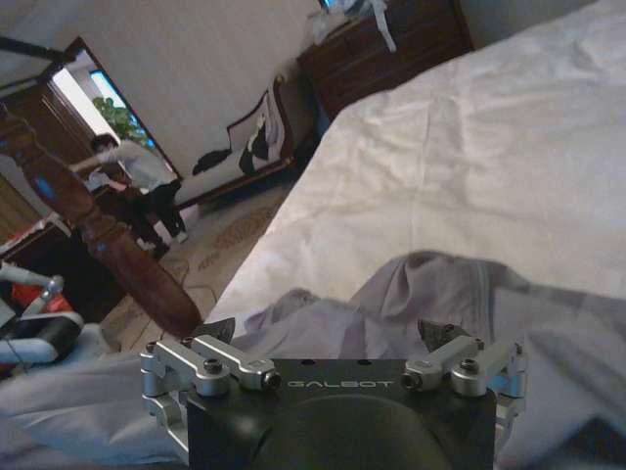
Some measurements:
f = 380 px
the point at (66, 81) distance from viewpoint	441.2 cm.
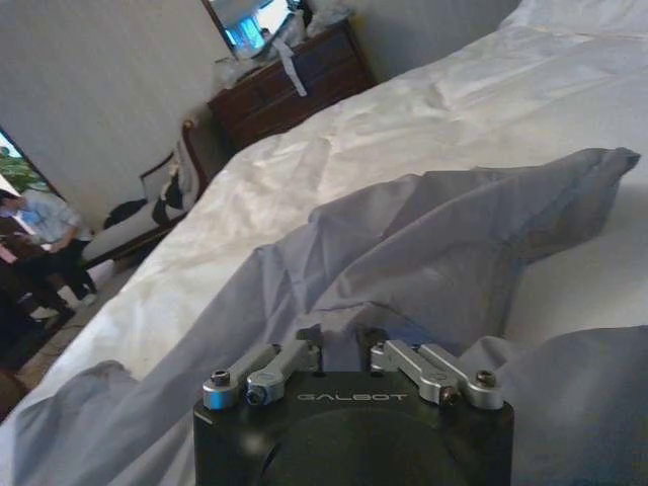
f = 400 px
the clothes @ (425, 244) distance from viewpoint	26.8 cm.
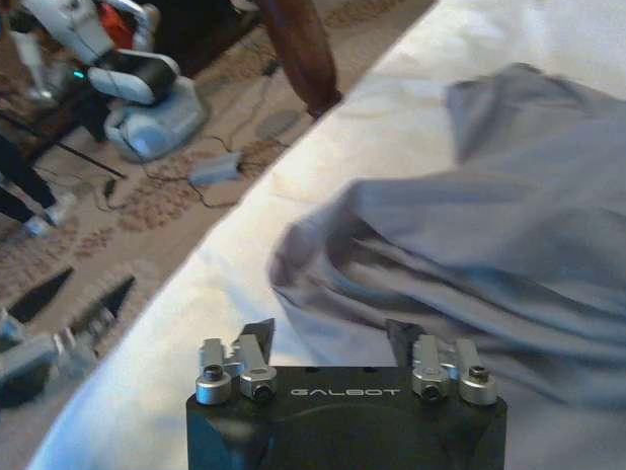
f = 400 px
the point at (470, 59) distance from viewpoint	50.8 cm.
